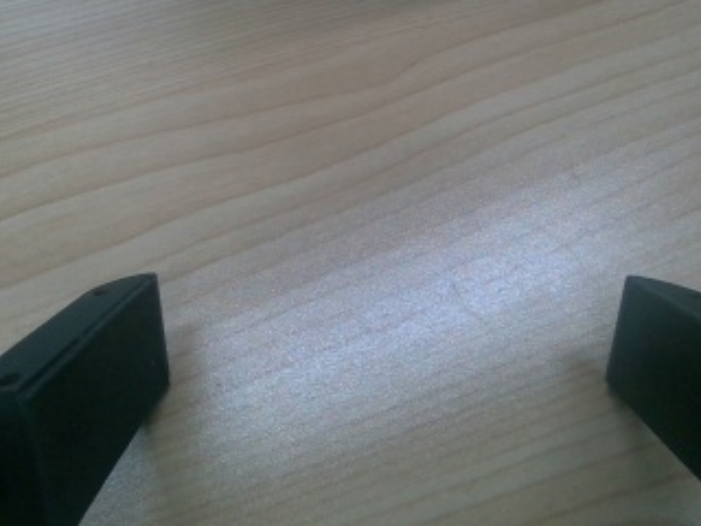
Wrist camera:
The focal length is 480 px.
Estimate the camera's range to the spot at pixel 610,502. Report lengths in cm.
Approximately 8.9cm.

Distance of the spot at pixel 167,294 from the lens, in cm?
Approximately 10.6cm.

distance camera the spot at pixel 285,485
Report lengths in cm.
Approximately 9.0cm.

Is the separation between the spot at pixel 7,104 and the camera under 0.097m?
No.

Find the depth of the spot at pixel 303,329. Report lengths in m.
Approximately 0.103m.

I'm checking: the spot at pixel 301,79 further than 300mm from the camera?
No.

